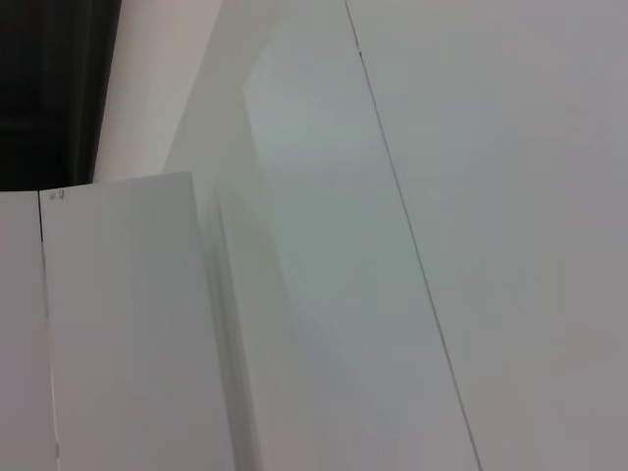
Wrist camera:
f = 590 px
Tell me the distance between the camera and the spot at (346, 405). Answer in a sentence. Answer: The camera's distance to the spot at (346, 405) comes out to 819 mm.
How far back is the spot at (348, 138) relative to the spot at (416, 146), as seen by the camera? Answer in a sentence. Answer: Seen from the camera, the spot at (348, 138) lies further off than the spot at (416, 146) by about 128 mm.
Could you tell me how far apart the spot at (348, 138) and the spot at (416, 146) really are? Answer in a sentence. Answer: The distance from the spot at (348, 138) to the spot at (416, 146) is 147 mm.
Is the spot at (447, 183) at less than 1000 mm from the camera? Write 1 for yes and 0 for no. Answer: 1
